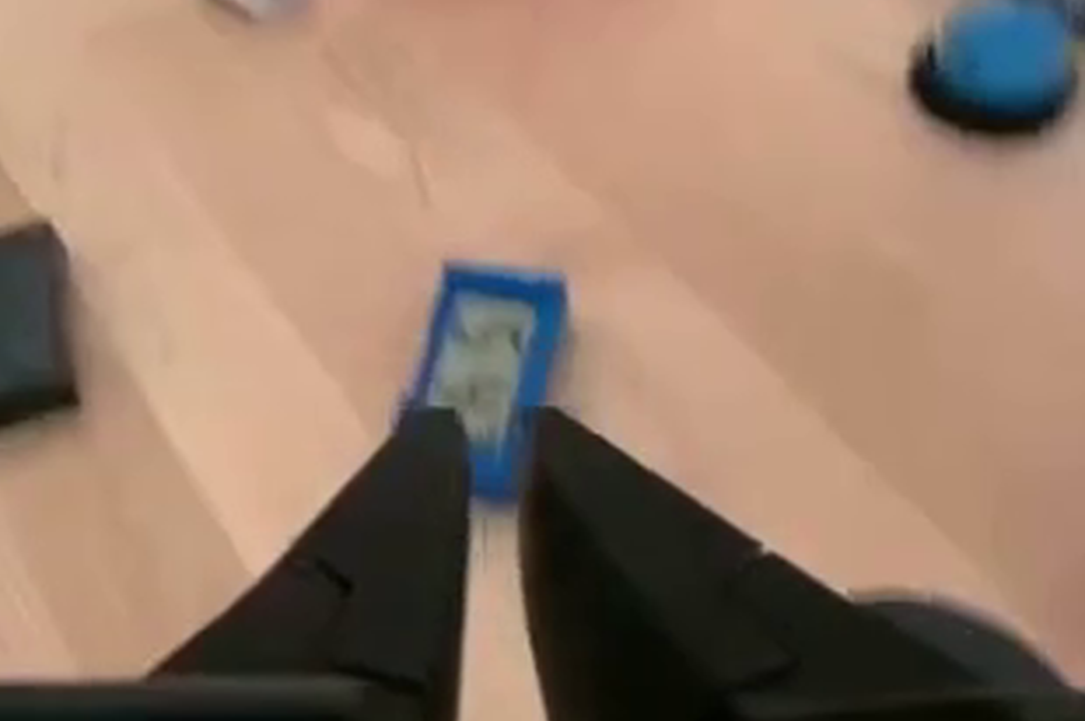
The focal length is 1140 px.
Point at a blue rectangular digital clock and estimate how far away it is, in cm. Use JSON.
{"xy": [498, 309], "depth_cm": 30.5}
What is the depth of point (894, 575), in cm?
25.7
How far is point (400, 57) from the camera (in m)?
0.39
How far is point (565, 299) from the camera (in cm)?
30.3
